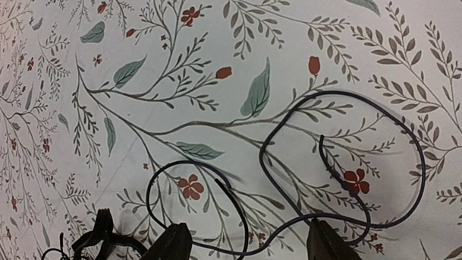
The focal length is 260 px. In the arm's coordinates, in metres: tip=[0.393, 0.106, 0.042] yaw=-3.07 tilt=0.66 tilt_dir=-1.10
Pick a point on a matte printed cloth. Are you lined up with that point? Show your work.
Matte printed cloth: pixel (161, 42)
Going straight down, the gripper lands at: (266, 212)
Gap right in the image ≈ -0.068 m
Gap up in the image ≈ 0.102 m
Image right, in the arm's axes = (cos(yaw), sin(yaw)) = (cos(-3.07), sin(-3.07)) = (-0.997, -0.072)
Image up, in the arm's axes = (-sin(yaw), cos(yaw)) = (0.072, -0.997)
Move = gap right × image right + gap up × image up = -0.068 × (-0.997, -0.072) + 0.102 × (0.072, -0.997) = (0.075, -0.097) m
Goal = tip + move = (0.393, 0.106) + (0.075, -0.097) = (0.468, 0.009) m
Distance to move = √(0.075² + (-0.097)²) = 0.123 m
Lined up (within 0.02 m)? 0.123 ≥ 0.02, so no
